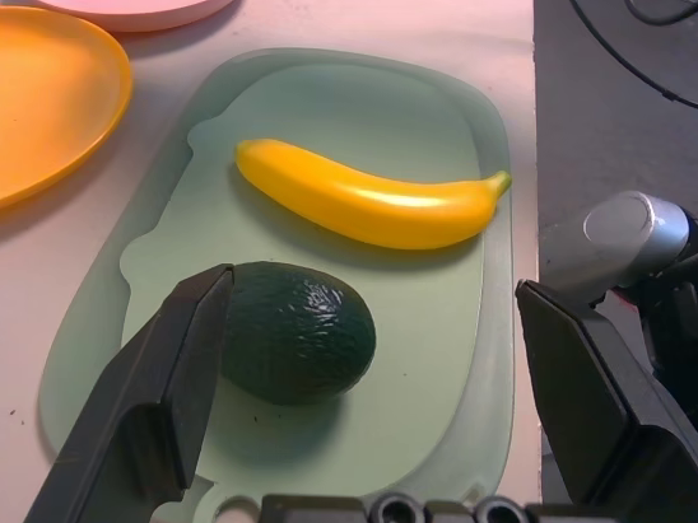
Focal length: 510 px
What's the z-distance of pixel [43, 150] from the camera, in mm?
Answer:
I'd say 310 mm.
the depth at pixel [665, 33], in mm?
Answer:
1867 mm.
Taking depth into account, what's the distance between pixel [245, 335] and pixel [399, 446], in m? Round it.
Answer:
Around 0.09 m.
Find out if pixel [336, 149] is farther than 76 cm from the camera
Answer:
Nope.
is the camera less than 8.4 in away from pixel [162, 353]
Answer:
Yep.
